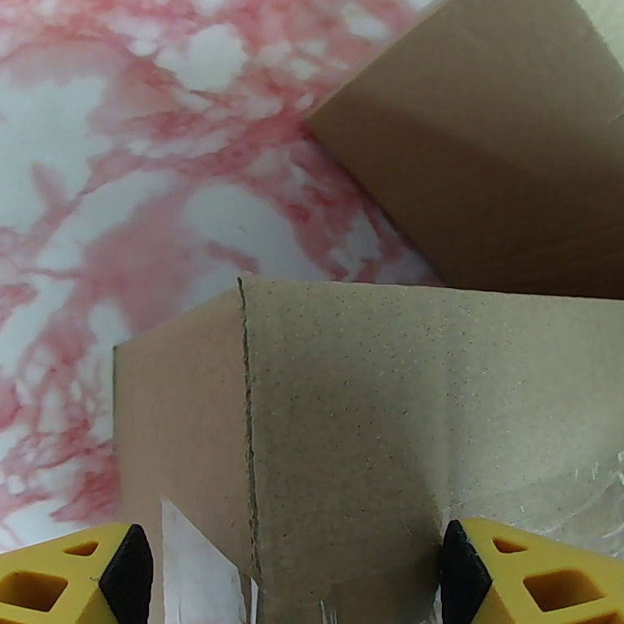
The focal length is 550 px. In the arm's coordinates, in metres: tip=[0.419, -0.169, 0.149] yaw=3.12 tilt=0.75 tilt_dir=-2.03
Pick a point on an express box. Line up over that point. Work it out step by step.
Express box: pixel (353, 414)
Spot straight below the gripper: (262, 532)
Error right in the picture ≈ 0.011 m
Error up in the picture ≈ 0.022 m
Picture right, in the arm's axes = (cos(yaw), sin(yaw)) = (cos(3.12), sin(3.12)) = (-1.000, 0.022)
Picture up, in the arm's axes = (-sin(yaw), cos(yaw)) = (-0.022, -1.000)
Move = error right × picture right + error up × picture up = 0.011 × (-1.000, 0.022) + 0.022 × (-0.022, -1.000) = (-0.011, -0.022) m
Goal = tip + move = (0.419, -0.169) + (-0.011, -0.022) = (0.408, -0.191) m
Length of the move = √((-0.011)² + (-0.022)²) = 0.025 m
Lined up to begin with (within 0.02 m)? 0.025 ≥ 0.02, so no
